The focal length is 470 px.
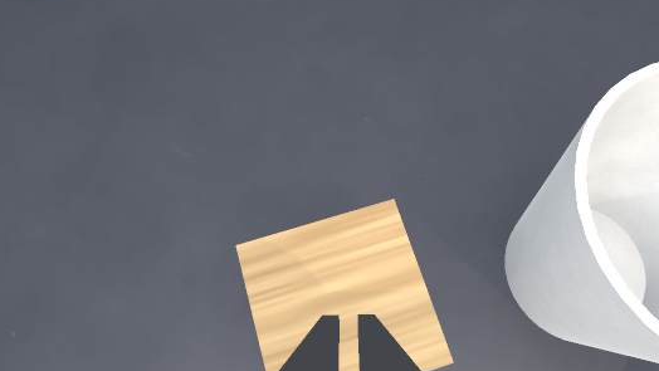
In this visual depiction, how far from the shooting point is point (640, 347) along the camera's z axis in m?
0.125

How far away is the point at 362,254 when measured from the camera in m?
0.156

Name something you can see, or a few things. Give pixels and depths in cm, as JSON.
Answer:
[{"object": "cup", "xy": [649, 223], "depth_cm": 19.7}, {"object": "block", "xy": [345, 284], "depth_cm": 15.3}]

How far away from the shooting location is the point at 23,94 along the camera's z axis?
0.796 feet

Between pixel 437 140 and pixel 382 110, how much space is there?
1.22 inches

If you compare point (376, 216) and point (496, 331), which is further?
point (496, 331)

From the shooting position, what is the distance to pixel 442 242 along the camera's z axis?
21.4 centimetres

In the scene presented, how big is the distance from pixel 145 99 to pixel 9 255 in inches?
3.64

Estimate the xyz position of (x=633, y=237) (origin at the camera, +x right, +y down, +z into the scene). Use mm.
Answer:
(136, 23, 207)

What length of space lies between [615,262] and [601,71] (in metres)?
0.103

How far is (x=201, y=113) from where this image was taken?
238mm

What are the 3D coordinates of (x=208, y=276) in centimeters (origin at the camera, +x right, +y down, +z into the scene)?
(-5.3, 4.0, 21.0)

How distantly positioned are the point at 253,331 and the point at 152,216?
0.230 feet

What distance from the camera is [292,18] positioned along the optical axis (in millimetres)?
257

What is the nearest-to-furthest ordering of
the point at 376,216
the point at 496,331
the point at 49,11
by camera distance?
1. the point at 376,216
2. the point at 496,331
3. the point at 49,11

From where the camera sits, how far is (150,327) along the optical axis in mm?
203

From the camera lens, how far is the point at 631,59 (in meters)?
0.246
